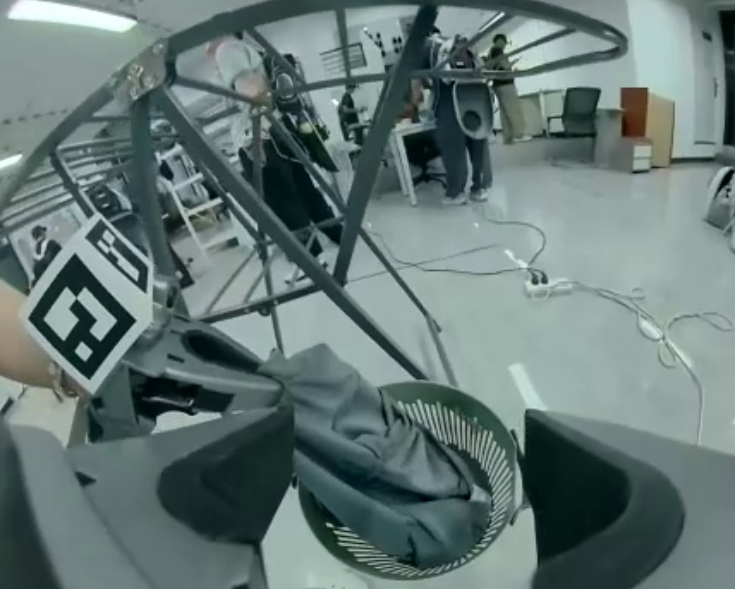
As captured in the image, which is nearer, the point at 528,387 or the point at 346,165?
the point at 528,387

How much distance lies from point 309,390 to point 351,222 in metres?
0.214

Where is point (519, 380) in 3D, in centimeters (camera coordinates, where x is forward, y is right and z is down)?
(68.7, 45.9, 27.0)

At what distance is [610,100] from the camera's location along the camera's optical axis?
6.296 ft

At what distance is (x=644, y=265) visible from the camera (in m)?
0.820

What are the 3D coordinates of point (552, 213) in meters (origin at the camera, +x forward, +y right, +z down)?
(1.522, 1.314, -0.589)

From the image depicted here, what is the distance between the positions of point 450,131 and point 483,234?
37.04 inches

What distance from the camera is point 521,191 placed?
2.062 metres

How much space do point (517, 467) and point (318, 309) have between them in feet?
3.869

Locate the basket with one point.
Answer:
(492, 454)

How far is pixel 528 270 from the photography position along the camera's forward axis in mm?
1096

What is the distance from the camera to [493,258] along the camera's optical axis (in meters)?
1.278

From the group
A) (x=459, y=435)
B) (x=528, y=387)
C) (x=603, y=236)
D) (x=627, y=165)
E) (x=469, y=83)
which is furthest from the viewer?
(x=627, y=165)

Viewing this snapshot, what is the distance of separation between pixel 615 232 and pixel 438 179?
2.185 metres

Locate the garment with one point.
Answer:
(376, 454)

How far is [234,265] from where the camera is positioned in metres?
2.499

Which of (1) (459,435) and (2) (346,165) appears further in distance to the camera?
(2) (346,165)

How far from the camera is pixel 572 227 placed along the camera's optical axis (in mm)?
1290

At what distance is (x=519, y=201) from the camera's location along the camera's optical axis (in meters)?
1.855
